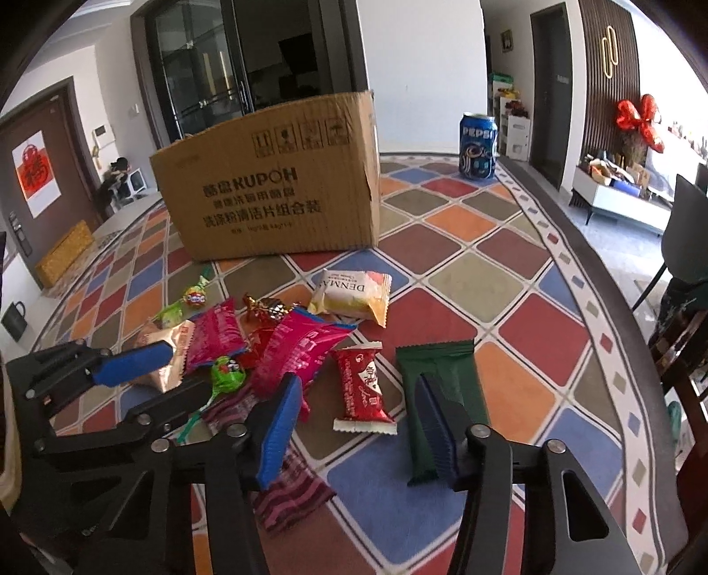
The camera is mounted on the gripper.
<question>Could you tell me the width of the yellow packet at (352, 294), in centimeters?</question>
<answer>Approximately 3.5 cm.</answer>
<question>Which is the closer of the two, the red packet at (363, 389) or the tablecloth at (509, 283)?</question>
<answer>The red packet.</answer>
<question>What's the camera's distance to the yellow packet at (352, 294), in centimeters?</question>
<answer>Approximately 19.4 cm.</answer>
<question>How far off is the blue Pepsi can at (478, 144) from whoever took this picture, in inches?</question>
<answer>Approximately 13.4 in.</answer>
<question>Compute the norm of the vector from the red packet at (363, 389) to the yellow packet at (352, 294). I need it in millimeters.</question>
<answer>Approximately 72 mm.</answer>
